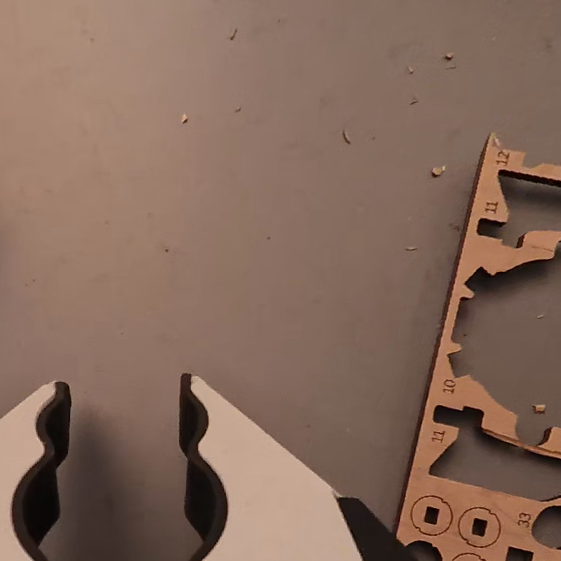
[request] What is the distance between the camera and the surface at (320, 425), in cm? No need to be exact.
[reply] Roughly 16 centimetres.
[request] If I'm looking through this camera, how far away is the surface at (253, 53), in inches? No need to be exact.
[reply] Depth: 8 inches.
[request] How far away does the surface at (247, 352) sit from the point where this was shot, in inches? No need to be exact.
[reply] 7 inches or so.
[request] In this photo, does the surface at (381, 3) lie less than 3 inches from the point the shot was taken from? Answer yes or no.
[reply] no
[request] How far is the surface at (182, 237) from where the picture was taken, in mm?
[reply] Roughly 177 millimetres.
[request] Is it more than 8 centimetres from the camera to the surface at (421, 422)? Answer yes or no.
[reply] yes
